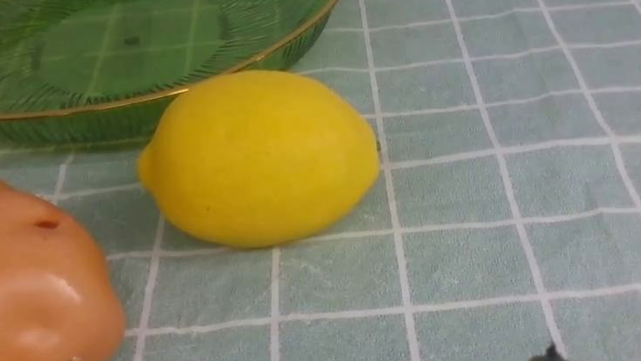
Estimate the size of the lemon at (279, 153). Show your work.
Physical size ~ 9.0 cm
Endpoints: (143, 184), (374, 132)
Size in pixels = sqrt((374 - 143)**2 + (184 - 132)**2) = 237 px
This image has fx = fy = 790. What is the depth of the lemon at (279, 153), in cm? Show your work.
Distance from the camera = focal length * physical size / size in pixels = 790 * 9.0 / 237 = 30.0 cm
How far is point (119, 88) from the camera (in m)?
0.410
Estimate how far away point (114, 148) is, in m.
0.370
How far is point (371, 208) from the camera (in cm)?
32.5
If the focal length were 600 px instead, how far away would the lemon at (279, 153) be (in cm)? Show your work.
Distance from the camera = focal length * physical size / size in pixels = 600 * 9.0 / 237 = 22.8 cm
